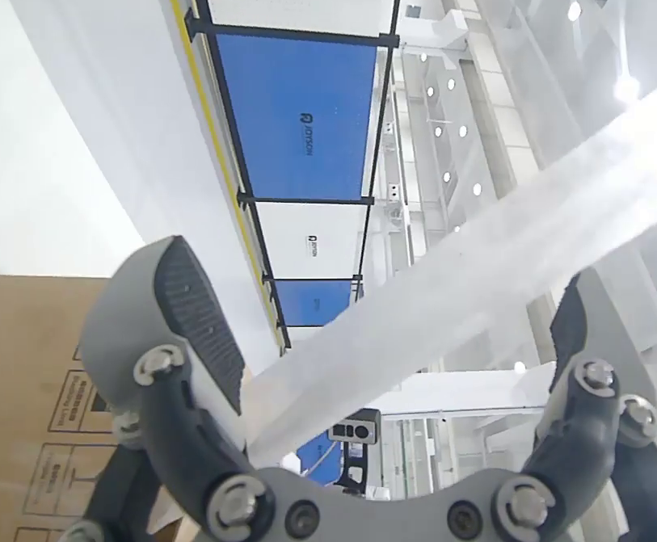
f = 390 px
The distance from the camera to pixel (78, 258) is 41 cm.
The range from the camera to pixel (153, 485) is 9 cm.
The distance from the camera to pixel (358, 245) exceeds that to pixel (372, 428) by 339 cm.
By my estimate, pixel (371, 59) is 226 cm from the camera.
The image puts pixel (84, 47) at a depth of 131 cm.
